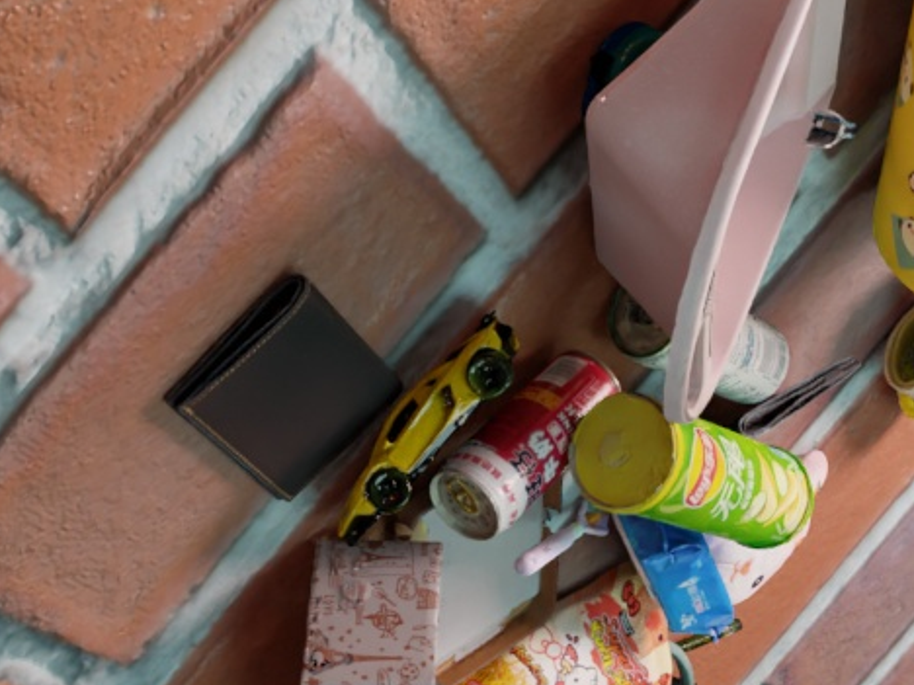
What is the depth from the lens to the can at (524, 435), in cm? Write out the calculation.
Opposite edges: (445, 526), (607, 368)
Actual size across the view ≈ 13.4 cm
Size in pixels = √((607 - 445)² + (526 - 368)²) = 226 px
Focal length ≈ 1790 px
Distance = focal length × actual size / size in pixels = 1790 × 13.4 / 226 = 106.1 cm
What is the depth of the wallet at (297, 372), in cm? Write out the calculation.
Opposite edges: (351, 324), (223, 454)
Actual size across the view ≈ 9.7 cm
Size in pixels = √((351 - 223)² + (454 - 324)²) = 182 px
Distance = focal length × actual size / size in pixels = 1790 × 9.7 / 182 = 95.4 cm
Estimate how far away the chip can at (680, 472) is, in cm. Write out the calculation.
Opposite edges: (573, 441), (815, 501)
Actual size across the view ≈ 15.5 cm
Size in pixels = √((815 - 573)² + (501 - 441)²) = 249 px
Distance = focal length × actual size / size in pixels = 1790 × 15.5 / 249 = 111.4 cm
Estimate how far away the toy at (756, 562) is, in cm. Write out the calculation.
Opposite edges: (715, 564), (829, 465)
Actual size across the view ≈ 11.5 cm
Size in pixels = √((829 - 715)² + (564 - 465)²) = 151 px
Distance = focal length × actual size / size in pixels = 1790 × 11.5 / 151 = 136.3 cm
